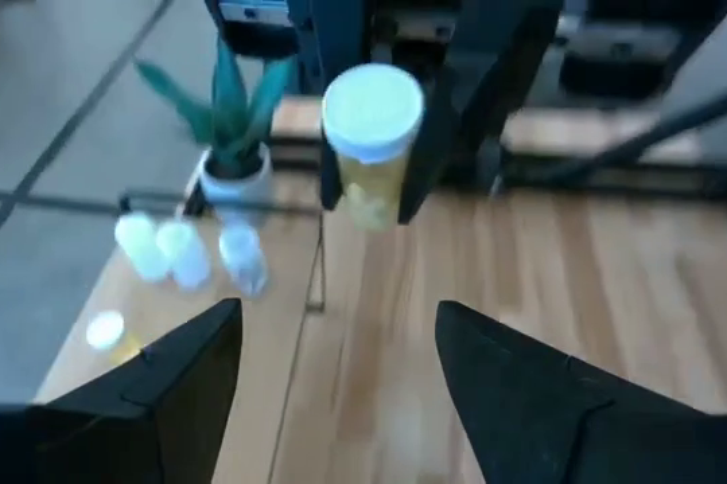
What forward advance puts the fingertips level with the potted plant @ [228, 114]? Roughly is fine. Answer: Approximately 17 inches.
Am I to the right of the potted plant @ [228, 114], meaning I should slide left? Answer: Yes.
